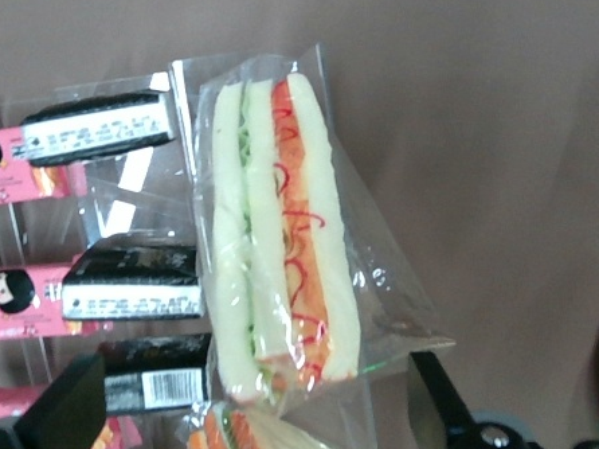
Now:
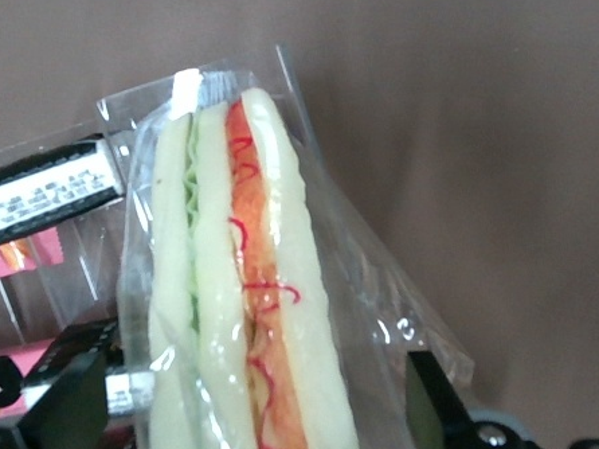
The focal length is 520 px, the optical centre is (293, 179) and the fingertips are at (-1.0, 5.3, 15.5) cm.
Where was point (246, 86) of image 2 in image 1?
[290, 71]
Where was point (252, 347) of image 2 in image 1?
[289, 252]
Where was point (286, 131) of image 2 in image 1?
[319, 108]
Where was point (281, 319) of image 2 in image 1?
[312, 235]
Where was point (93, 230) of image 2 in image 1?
[105, 175]
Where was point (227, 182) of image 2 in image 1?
[273, 138]
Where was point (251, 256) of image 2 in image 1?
[291, 192]
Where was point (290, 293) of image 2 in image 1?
[318, 220]
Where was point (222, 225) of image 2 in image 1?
[269, 168]
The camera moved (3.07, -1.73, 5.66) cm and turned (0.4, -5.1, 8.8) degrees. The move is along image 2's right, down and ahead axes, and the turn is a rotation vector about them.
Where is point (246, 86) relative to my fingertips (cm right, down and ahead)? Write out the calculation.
Same point in image 1: (290, 71)
Lens distortion: small
With the camera's turn undone = (290, 71) rotated by (-0.4, 5.1, -8.8) degrees = (320, 73)
Parallax in x = 320 - 246 = 74 px
Pixels from centre = 320 - 293 = 27 px
Depth = (focal length * move right - pixels from centre * move ahead) / parallax = (520 * 3.07 - 27 * 5.66) / 74 = (1596.4 - 152.82) / 74 = 1443.58 / 74 = 19.5 cm
Right of the camera = (x - centre x) * depth / focal length = (246 - 293) * 19.5 / 520 = -1.8 cm
Down from the camera = (y - centre y) * depth / focal length = (86 - 179) * 19.5 / 520 = -3.5 cm
Offset = (right, down, depth) - fingertips = (-1.8, -3.5, 19.5) - (-1.0, 5.3, 15.5) = (-0.8, -8.8, 4.0) cm
Between the fingers? no
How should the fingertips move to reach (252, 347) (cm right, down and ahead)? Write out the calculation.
Same point in image 1: (289, 252)
Lens distortion: small
With the camera's turn undone = (289, 252) rotated by (-0.4, 5.1, -8.8) degrees = (347, 252)
Parallax in x = 347 - 252 = 95 px
Pixels from centre = 347 - 293 = 54 px
Depth = (focal length * move right - pixels from centre * move ahead) / parallax = (520 * 3.07 - 54 * 5.66) / 95 = (1596.4 - 305.64) / 95 = 1290.76 / 95 = 13.6 cm
Right of the camera = (x - centre x) * depth / focal length = (252 - 293) * 13.6 / 520 = -1.1 cm
Down from the camera = (y - centre y) * depth / focal length = (347 - 179) * 13.6 / 520 = 4.4 cm
Offset = (right, down, depth) - fingertips = (-1.1, 4.4, 13.6) - (-1.0, 5.3, 15.5) = (-0.1, -0.9, -1.9) cm
Between the fingers? maybe
